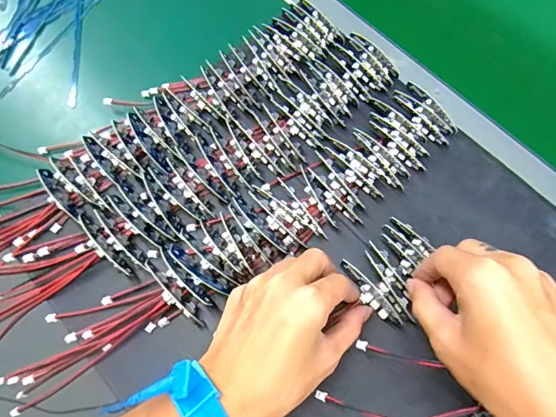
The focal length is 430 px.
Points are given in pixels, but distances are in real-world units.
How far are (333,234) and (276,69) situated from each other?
17.3cm

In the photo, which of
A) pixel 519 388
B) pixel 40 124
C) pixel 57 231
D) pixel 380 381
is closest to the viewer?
pixel 519 388

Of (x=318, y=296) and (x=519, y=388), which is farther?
(x=318, y=296)

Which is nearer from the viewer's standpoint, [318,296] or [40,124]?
[318,296]

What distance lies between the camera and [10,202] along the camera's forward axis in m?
0.40

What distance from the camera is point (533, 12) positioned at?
46.26 inches

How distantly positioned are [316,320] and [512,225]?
0.21m

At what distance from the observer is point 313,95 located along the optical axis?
38.2 cm

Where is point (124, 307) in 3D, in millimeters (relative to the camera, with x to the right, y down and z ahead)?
(-121, 78, 349)

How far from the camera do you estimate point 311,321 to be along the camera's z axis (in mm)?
258

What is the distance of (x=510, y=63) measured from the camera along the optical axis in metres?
1.26

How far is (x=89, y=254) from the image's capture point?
36.4 centimetres

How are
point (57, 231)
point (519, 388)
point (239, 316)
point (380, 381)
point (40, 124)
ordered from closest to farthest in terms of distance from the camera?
point (519, 388) < point (239, 316) < point (380, 381) < point (57, 231) < point (40, 124)

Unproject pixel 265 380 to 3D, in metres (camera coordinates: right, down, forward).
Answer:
(-0.007, 0.100, 0.252)

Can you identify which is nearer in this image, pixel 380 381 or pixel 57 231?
pixel 380 381

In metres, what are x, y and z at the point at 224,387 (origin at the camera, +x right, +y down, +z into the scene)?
(-0.031, 0.104, 0.252)

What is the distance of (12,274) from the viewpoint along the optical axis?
1.198ft

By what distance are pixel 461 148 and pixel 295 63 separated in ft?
0.58

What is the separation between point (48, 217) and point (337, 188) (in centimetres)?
24.6

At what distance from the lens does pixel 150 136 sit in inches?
15.24

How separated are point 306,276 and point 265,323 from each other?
0.04 meters

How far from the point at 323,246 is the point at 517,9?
1.22m

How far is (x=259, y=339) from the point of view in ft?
0.85
